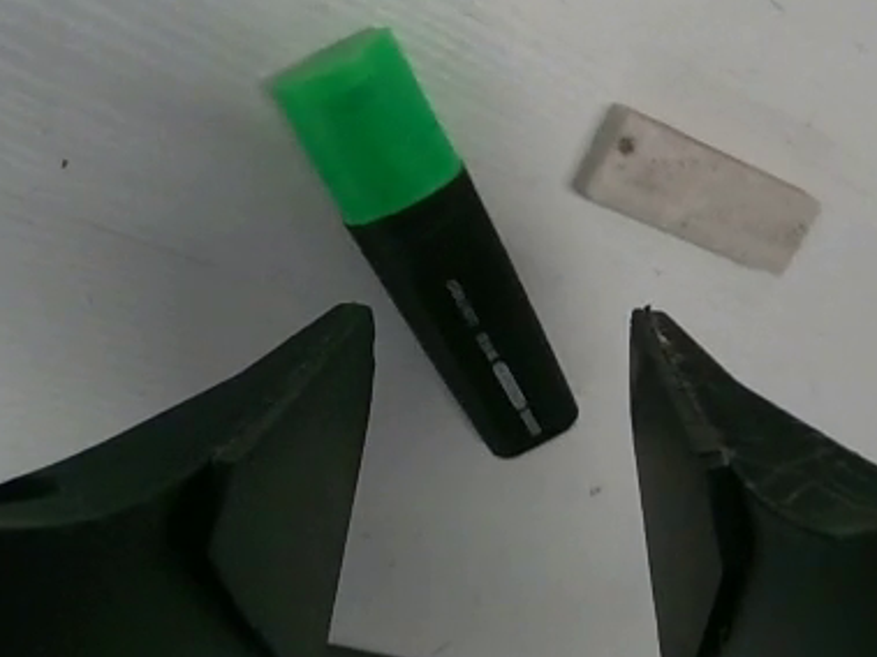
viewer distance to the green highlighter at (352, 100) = 17 cm
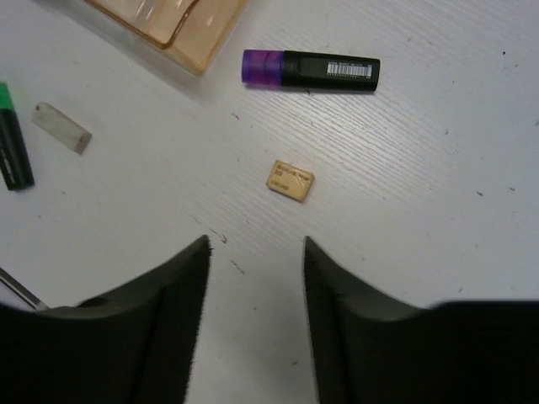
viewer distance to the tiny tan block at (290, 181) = 26 cm
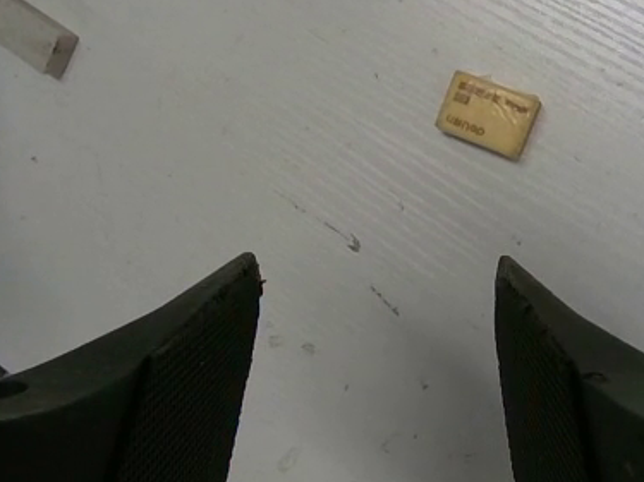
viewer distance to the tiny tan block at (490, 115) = 24 cm
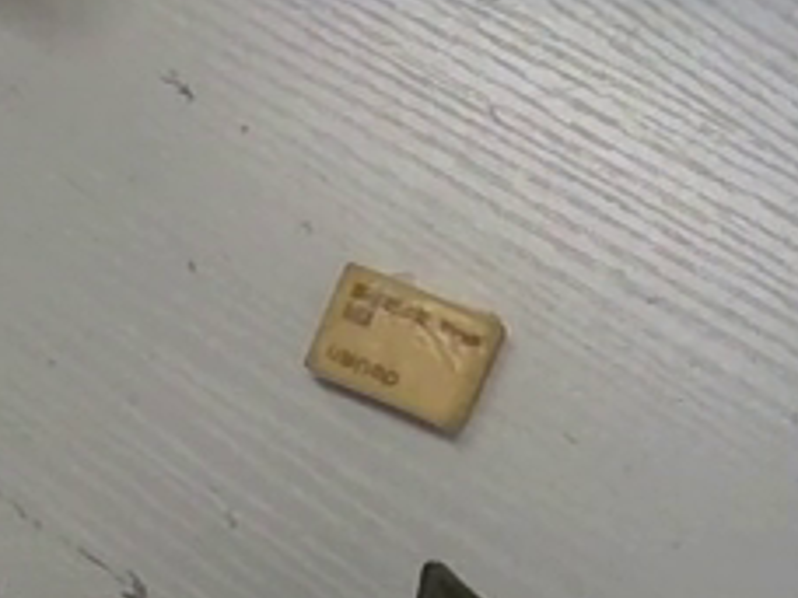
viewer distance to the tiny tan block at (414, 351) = 26 cm
